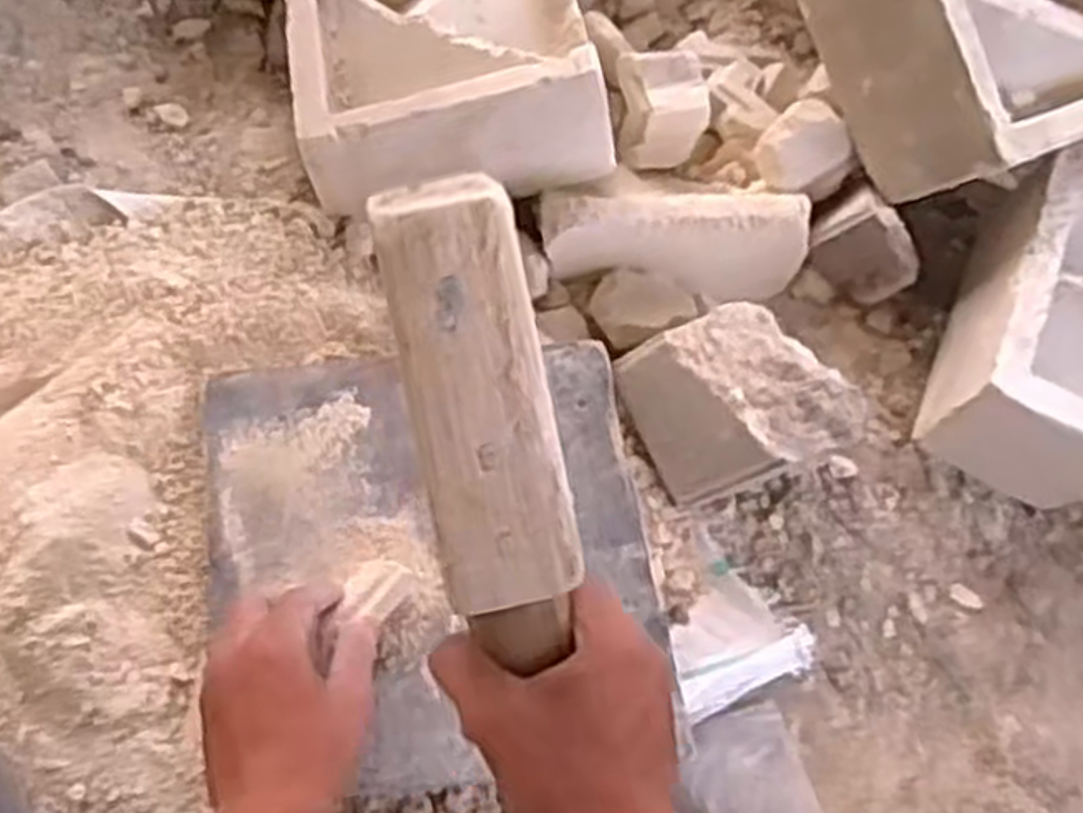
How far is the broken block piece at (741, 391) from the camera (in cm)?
74.4
